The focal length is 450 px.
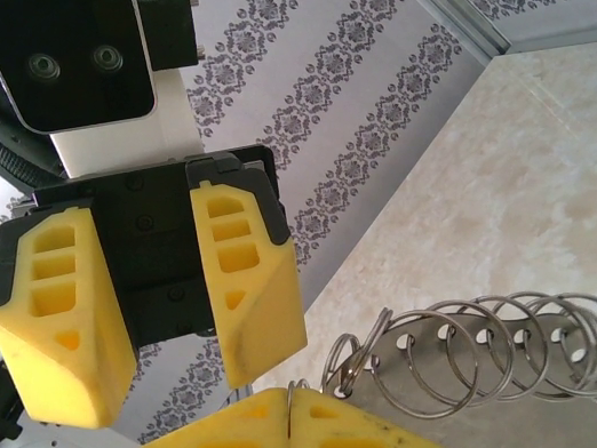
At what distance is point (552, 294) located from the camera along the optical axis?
1.330 feet

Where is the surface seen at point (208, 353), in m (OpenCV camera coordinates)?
(-0.170, 0.245, 0.837)

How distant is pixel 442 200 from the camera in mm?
641

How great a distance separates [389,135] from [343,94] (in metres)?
0.110

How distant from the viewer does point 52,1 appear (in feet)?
0.398

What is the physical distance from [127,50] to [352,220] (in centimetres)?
69.9

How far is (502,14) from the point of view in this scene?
27.75 inches

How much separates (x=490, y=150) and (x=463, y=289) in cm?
21.6

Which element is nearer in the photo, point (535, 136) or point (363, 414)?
point (363, 414)

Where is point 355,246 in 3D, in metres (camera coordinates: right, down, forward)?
(0.103, 0.041, 0.825)

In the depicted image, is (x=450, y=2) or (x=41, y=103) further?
(x=450, y=2)

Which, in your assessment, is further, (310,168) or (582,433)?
(310,168)

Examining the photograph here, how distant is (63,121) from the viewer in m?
0.142

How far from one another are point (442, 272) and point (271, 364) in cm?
47.7

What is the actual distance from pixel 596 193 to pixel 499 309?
145 mm

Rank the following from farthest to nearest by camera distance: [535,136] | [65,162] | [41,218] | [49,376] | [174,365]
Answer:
[174,365] → [535,136] → [65,162] → [41,218] → [49,376]

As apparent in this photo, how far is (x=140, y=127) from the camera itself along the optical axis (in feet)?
0.544

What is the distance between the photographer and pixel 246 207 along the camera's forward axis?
0.137 metres

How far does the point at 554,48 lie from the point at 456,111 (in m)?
0.163

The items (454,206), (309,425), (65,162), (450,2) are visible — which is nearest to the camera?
(309,425)

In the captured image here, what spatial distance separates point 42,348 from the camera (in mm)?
97

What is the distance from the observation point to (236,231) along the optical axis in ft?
0.434

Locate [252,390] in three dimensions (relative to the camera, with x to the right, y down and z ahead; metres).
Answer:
(-0.082, 0.296, 0.786)
